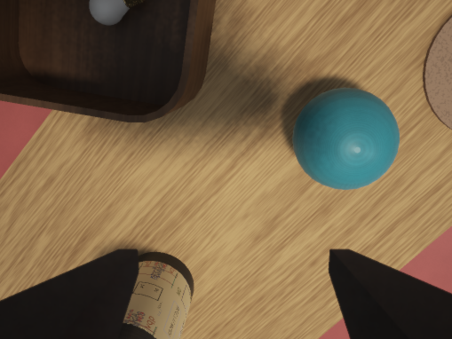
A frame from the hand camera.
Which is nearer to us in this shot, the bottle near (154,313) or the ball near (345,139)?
The ball.
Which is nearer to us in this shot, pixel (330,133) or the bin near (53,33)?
Pixel (330,133).
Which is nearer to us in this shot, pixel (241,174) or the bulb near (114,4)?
The bulb near (114,4).
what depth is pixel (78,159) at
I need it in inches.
About 11.4 inches.
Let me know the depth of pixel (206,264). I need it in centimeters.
About 30.7 centimeters.
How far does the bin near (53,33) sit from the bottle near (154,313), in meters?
About 0.211 meters.
